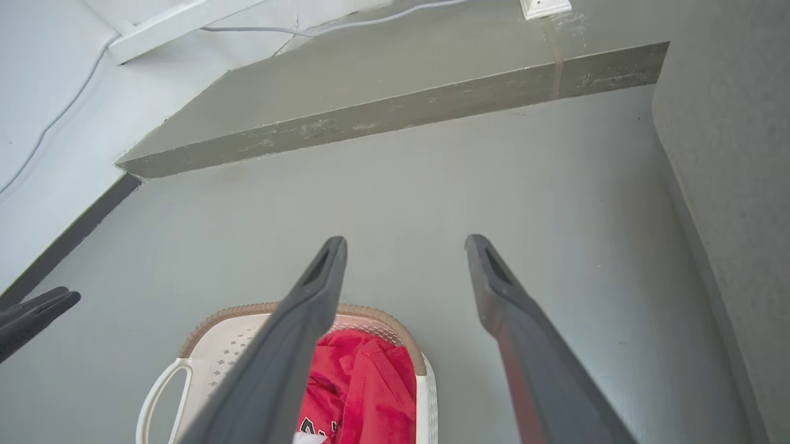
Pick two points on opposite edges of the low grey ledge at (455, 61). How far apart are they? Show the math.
Physical size ≈ 100.3 cm
Edges: (170, 116), (670, 21)
Apparent size = √((670 − 170)² + (116 − 21)²) = 509 px
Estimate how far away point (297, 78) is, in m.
0.631
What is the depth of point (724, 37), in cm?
19.8
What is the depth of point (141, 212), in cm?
72.5
